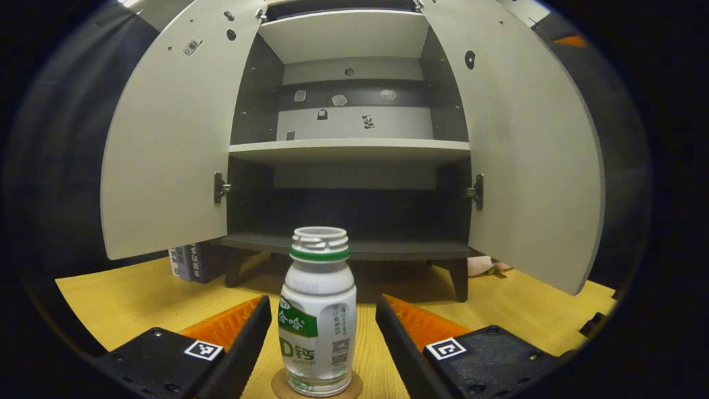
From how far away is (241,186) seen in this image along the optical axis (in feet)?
1.370

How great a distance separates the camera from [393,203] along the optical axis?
0.594 meters

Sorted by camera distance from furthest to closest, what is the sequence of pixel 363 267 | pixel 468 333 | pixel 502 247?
pixel 363 267
pixel 502 247
pixel 468 333

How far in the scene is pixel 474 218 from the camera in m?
0.337

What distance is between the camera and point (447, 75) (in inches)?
15.18

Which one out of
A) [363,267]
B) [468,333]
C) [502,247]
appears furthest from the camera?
[363,267]

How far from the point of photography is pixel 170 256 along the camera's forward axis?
0.352 meters

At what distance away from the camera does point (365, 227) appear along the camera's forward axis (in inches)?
22.39

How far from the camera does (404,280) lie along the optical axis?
48.5cm

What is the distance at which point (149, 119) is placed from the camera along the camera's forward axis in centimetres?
16.3

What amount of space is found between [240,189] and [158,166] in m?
0.219

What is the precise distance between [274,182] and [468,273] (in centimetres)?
60.6

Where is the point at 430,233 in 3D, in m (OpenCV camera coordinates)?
(0.179, 0.090, 0.480)

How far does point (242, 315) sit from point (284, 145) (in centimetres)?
32.4

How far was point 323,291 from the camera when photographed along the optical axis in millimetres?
113

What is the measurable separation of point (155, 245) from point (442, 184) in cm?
59.5

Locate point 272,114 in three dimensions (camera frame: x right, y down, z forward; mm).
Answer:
(-243, -296, 579)

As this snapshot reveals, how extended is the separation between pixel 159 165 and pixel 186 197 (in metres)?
0.079

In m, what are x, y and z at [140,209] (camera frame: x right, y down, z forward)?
(-0.265, 0.017, 0.169)

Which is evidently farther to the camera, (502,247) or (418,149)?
(418,149)

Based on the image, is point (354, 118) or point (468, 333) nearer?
point (468, 333)

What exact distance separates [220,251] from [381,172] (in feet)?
1.550

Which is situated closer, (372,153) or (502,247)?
(502,247)
